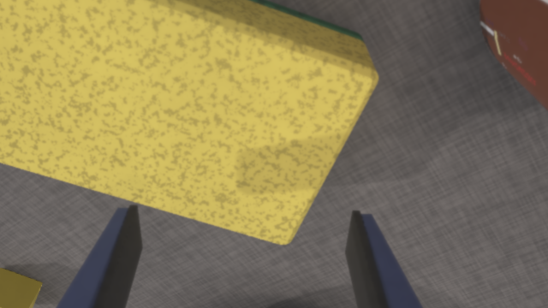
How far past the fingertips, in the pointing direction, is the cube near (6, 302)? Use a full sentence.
The approach-axis offset between the TCP and the cube near (6, 302) is 4.0 cm.

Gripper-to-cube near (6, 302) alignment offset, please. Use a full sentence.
Lining up the fingers on the cube near (6, 302) means moving them 11.2 cm left and 8.3 cm down.

